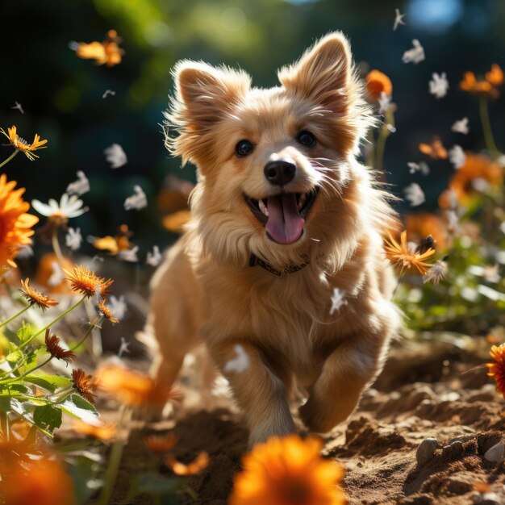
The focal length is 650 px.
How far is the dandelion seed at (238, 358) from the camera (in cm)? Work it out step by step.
Edge pixels: (237, 344), (237, 373)
Physical span ≈ 8.9 cm
Span in pixels = 373 − 344 = 29 px
Distance = focal length × physical span / span in pixels = 650 × 8.9 / 29 = 199.5 cm
